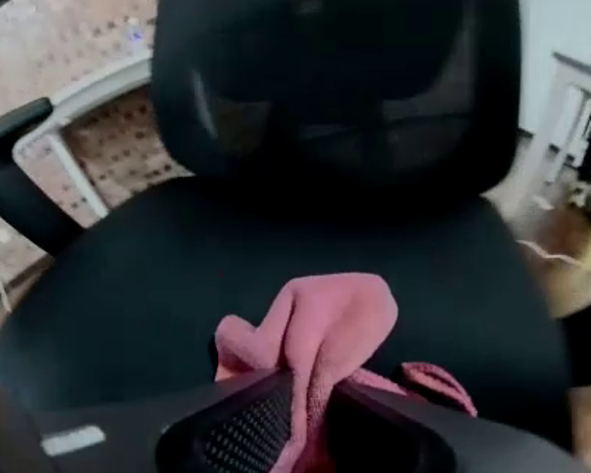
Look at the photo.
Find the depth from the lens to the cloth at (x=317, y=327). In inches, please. About 4.1 inches.
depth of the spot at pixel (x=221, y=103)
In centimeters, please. Somewhere near 26.2 centimeters.
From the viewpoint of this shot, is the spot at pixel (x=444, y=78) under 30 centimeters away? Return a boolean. true
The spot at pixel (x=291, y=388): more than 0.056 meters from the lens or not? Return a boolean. true
